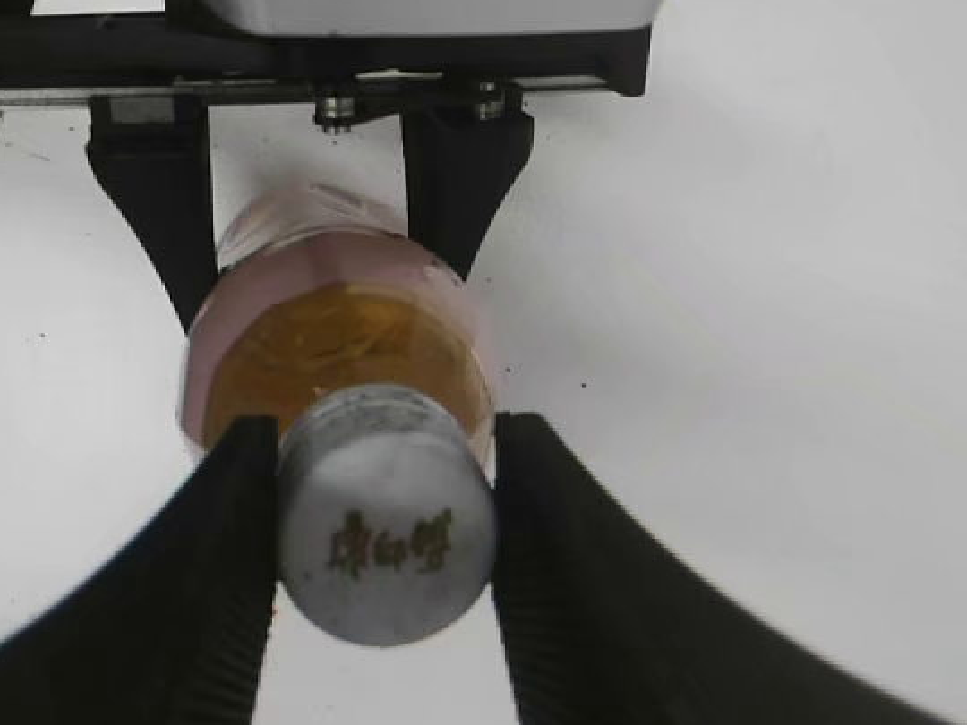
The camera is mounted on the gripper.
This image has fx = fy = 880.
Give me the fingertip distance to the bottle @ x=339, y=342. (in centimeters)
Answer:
2.9 cm.
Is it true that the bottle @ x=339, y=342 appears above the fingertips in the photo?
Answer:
Yes.
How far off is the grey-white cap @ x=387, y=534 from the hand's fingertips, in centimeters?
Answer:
1.5 cm.
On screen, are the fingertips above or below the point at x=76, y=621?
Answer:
Above.
